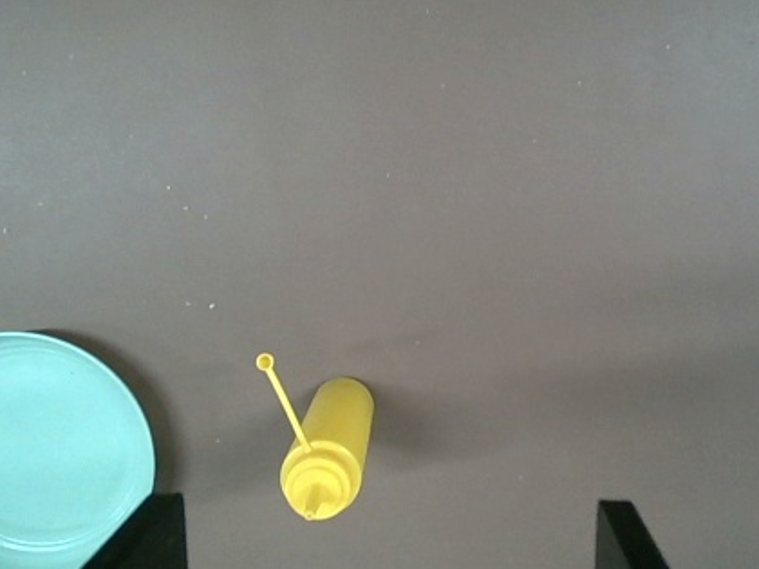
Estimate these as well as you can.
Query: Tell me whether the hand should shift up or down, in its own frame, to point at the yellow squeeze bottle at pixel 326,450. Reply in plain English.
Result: You'd move down.
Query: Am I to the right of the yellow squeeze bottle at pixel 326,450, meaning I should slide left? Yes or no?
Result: Yes
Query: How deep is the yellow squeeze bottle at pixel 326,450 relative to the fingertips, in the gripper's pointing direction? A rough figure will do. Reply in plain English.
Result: About 10 inches along the axis.
